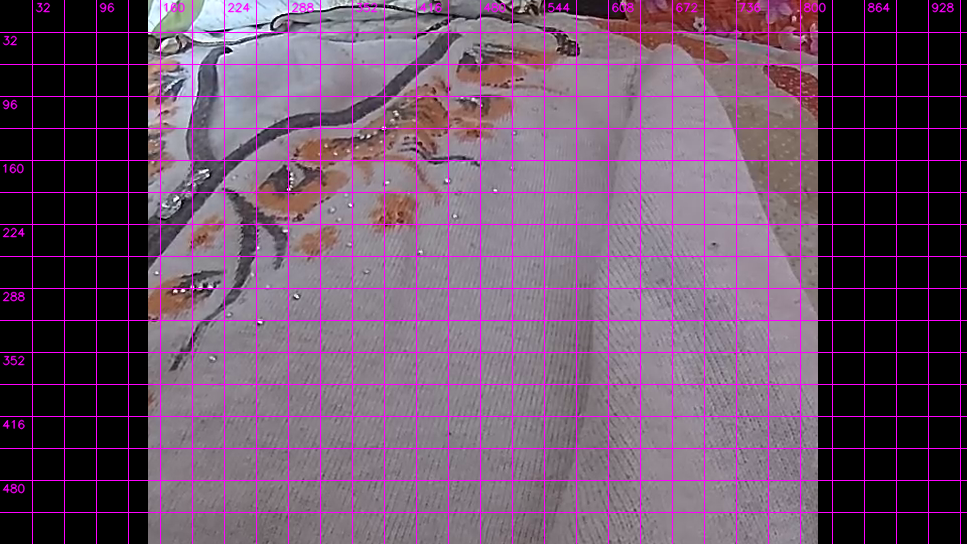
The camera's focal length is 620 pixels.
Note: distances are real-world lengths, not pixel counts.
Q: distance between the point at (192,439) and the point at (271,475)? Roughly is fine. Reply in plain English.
~1 in

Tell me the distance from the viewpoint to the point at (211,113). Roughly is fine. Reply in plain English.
That's 11 in.

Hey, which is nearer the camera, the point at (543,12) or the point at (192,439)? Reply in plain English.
That's the point at (192,439).

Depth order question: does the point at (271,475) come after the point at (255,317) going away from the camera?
Nope

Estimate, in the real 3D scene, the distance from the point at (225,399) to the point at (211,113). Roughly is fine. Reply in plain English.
That's roughly 8 in.

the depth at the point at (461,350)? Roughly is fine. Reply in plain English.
Maybe 6 in.

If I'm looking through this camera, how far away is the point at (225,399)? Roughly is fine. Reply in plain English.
The camera is 5 in from the point at (225,399).

